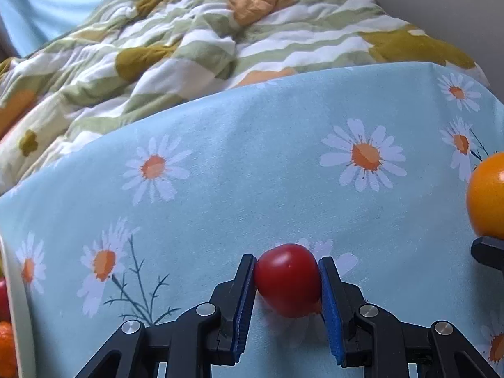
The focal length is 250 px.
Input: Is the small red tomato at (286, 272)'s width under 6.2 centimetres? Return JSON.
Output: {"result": true}
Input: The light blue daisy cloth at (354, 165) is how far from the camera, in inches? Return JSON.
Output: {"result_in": 6}
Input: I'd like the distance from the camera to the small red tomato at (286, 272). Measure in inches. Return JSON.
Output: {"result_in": 4}
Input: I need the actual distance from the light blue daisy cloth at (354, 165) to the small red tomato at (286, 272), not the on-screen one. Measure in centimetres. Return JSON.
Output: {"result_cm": 9}
